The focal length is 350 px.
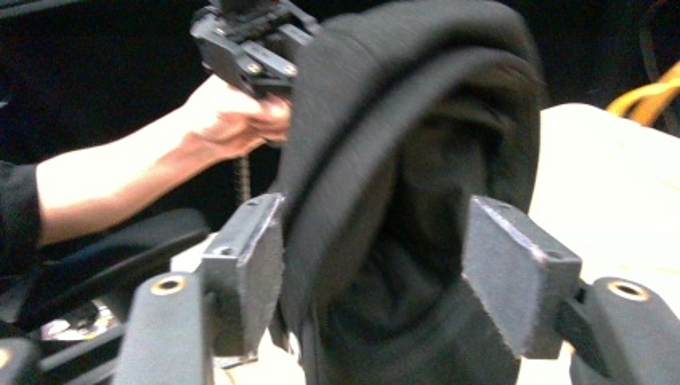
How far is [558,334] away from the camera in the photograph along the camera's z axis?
0.072 meters

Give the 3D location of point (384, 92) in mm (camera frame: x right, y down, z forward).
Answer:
(18, -40, 141)

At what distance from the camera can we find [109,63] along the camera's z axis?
0.738 metres

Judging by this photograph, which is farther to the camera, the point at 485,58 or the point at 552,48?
the point at 552,48

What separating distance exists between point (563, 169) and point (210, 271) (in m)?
0.512

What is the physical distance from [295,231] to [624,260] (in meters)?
0.358

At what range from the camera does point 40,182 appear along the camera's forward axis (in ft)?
1.222

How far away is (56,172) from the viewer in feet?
1.245

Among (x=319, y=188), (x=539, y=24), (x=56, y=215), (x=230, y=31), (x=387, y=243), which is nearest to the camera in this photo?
(x=319, y=188)

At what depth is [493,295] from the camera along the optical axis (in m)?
0.089

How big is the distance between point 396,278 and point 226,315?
0.141 metres

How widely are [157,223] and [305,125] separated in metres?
0.369

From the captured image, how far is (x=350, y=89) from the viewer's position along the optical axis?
0.457 ft

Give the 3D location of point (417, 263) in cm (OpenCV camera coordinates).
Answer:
(4.5, 4.1, 20.1)

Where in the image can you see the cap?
(401, 161)

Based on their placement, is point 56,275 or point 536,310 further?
point 56,275

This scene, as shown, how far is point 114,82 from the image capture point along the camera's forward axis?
758mm

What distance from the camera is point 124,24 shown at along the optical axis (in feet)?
2.316
